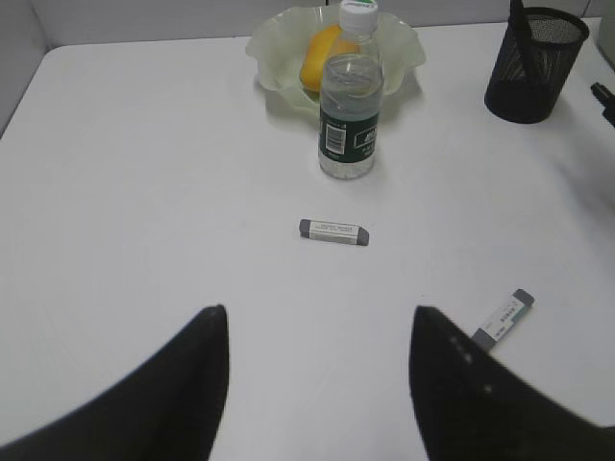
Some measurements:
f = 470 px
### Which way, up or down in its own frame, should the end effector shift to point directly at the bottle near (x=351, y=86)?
Up

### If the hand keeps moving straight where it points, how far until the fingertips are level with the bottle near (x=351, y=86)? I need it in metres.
Approximately 0.33 m

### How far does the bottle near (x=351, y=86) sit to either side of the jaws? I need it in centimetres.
Right 3 cm

